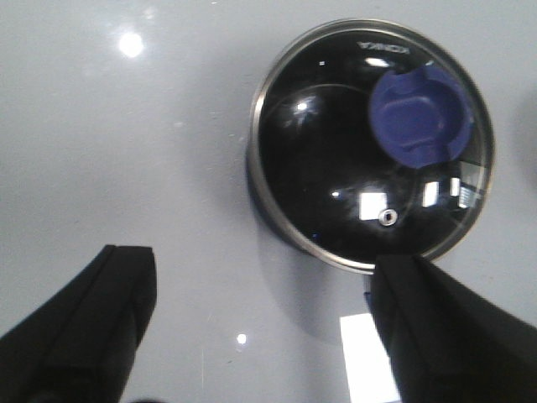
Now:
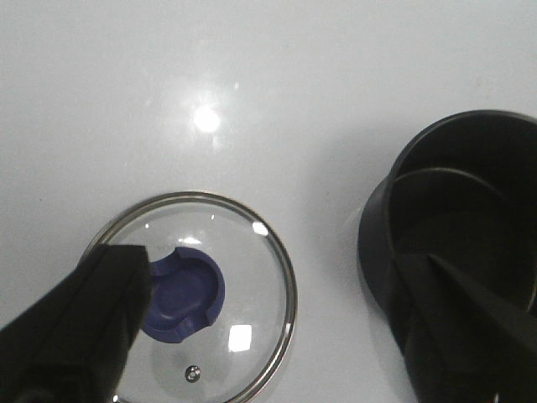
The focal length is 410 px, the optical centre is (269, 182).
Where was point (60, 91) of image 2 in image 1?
out of view
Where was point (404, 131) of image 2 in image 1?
[284, 45]
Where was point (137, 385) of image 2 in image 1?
hidden
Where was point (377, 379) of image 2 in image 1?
[264, 290]
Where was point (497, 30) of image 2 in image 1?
out of view
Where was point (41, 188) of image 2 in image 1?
out of view
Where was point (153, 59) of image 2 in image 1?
out of view
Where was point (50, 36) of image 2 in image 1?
out of view
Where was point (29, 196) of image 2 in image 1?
out of view
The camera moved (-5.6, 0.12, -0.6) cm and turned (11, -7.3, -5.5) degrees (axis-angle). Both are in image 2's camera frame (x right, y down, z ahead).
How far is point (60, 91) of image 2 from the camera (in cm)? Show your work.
Match in image 1: out of view, so can't triangulate
Depth ≈ 38.0 cm
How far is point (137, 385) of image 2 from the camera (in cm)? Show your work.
Match in image 1: hidden, so can't triangulate
Depth ≈ 30.3 cm
